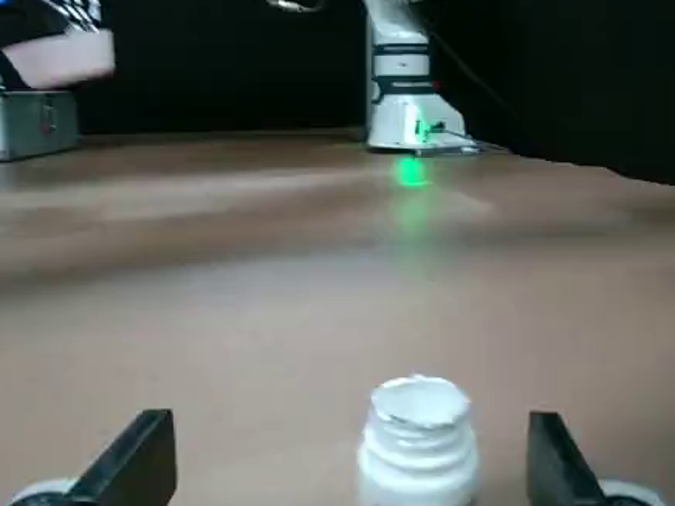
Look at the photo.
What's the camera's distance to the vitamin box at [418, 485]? 155 mm.
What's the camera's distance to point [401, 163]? 1024 mm.
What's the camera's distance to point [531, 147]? 1114 mm.
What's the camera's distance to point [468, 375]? 291 mm.
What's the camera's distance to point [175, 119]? 1697 mm.
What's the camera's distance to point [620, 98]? 874 mm.
